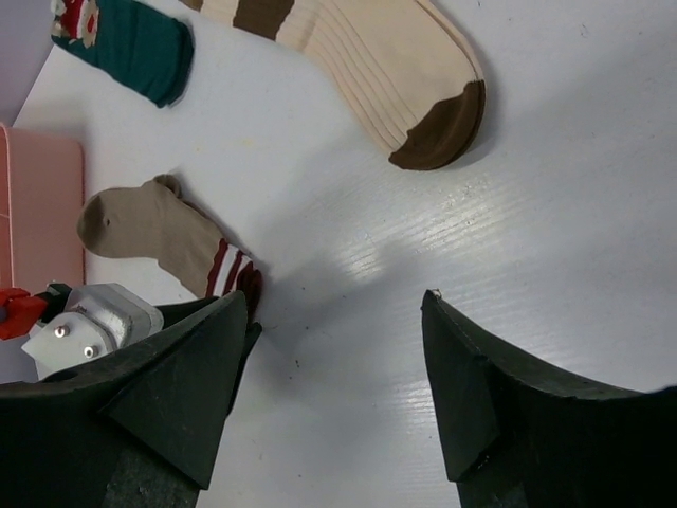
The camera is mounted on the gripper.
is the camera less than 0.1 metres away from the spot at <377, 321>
no

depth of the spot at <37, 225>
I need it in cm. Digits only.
51.0

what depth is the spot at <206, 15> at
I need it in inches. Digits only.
14.4

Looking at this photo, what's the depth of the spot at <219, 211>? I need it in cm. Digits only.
38.5

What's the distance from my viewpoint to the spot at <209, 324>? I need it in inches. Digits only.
4.4

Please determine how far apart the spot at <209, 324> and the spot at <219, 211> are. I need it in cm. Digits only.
29.0

